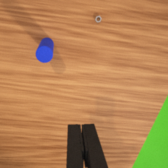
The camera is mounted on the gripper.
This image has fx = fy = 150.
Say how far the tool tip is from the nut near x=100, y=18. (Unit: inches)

8.2 inches

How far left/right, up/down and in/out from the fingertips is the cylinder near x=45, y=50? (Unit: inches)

Left by 1.5 inches / up by 1.4 inches / forward by 4.5 inches

